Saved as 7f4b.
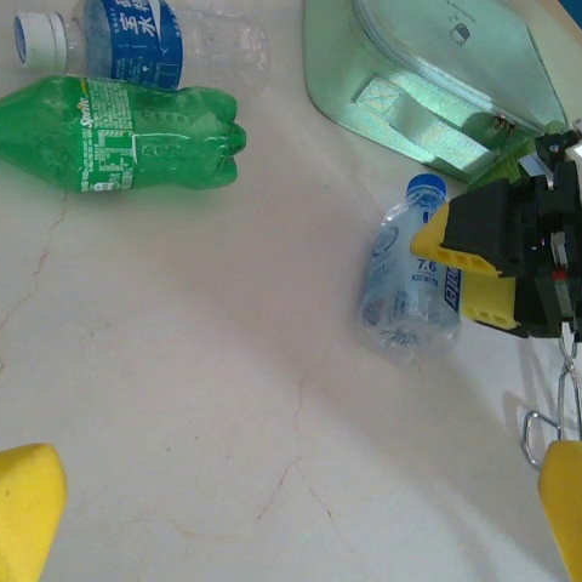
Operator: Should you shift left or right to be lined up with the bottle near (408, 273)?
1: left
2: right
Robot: 2
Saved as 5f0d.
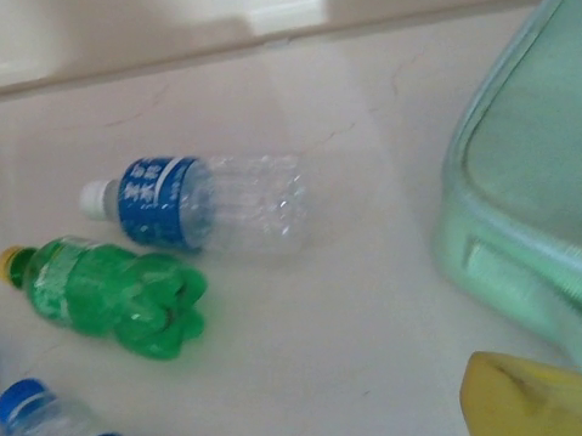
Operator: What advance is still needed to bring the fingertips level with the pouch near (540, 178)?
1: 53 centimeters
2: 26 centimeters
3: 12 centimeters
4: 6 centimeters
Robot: 3
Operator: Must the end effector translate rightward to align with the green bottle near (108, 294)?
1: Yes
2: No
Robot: 2
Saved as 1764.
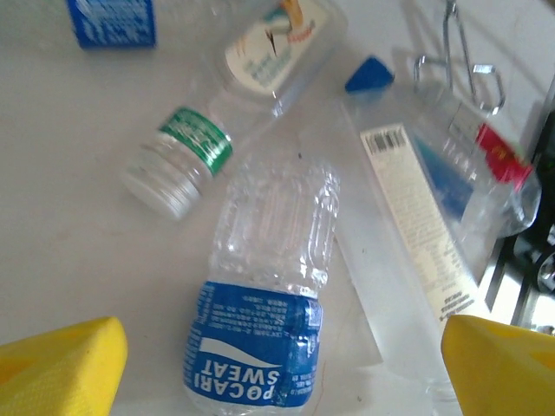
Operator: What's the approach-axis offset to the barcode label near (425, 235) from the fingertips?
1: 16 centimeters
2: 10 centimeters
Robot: 2
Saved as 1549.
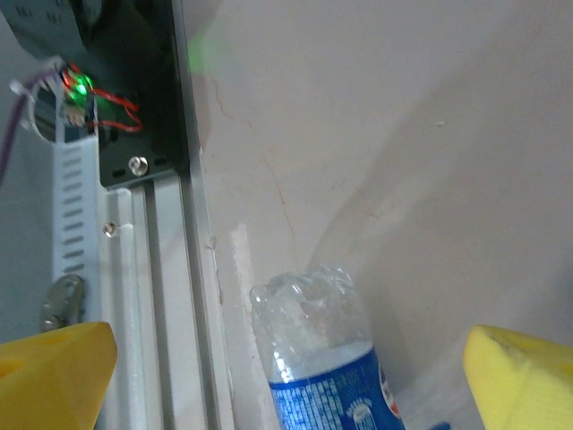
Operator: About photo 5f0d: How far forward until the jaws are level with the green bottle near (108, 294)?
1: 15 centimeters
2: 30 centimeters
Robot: 1
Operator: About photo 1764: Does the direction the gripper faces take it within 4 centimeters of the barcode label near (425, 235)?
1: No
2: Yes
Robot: 1
